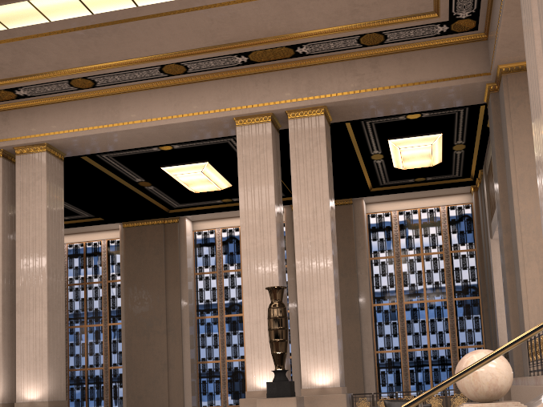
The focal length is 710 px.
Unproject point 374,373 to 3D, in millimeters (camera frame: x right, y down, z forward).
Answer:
(2799, 4618, 18786)

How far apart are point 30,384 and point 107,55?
6503 millimetres

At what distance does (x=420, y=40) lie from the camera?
13279 millimetres

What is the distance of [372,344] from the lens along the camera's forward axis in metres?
19.0

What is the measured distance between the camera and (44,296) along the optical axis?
14122mm

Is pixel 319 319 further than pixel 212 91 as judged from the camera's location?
No

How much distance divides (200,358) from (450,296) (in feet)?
24.5

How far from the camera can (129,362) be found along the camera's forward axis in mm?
20405

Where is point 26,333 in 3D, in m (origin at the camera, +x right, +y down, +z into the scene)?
(-4.90, 2.60, 14.01)

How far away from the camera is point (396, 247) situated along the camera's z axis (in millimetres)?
20070

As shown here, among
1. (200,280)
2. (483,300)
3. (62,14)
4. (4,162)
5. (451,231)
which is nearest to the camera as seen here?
(62,14)

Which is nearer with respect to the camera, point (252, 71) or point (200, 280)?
point (252, 71)

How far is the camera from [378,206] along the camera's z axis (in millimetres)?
20474

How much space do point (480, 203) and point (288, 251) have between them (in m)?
5.42

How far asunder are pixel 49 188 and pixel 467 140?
9.20 meters

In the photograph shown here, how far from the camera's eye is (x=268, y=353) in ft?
41.9

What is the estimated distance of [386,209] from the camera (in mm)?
20388

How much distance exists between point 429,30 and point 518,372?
20.2 feet

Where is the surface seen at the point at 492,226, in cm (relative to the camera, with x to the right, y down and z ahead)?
(521, 54, 1663)

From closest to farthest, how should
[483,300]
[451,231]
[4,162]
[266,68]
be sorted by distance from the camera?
[266,68], [4,162], [483,300], [451,231]

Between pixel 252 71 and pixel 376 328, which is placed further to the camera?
pixel 376 328

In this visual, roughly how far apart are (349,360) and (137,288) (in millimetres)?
6664

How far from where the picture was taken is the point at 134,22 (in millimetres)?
12449
